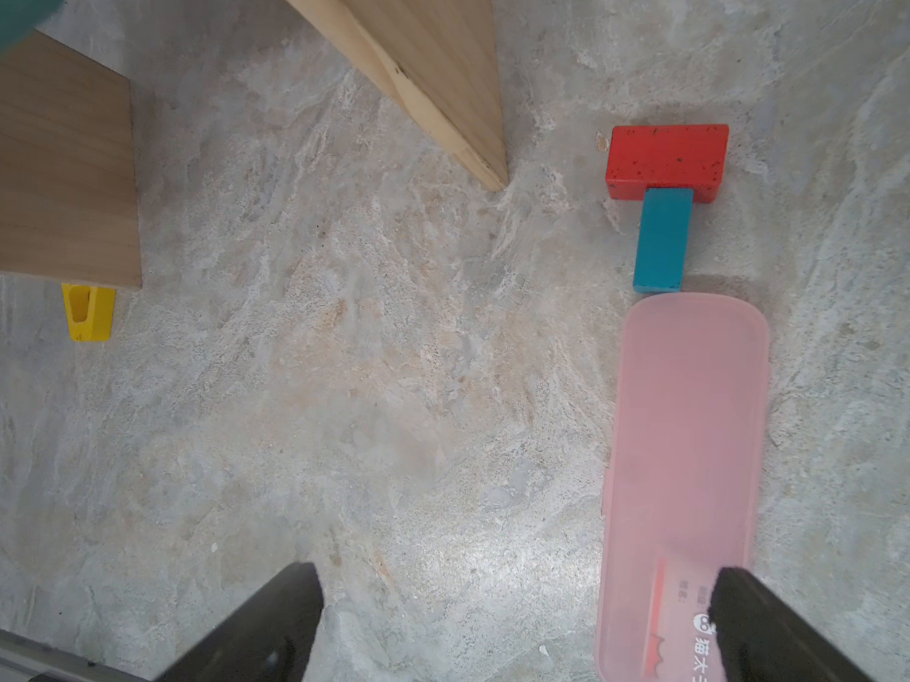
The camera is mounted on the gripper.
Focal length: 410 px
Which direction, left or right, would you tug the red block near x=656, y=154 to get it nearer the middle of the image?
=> left
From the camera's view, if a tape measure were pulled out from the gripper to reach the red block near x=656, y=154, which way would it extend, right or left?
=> right
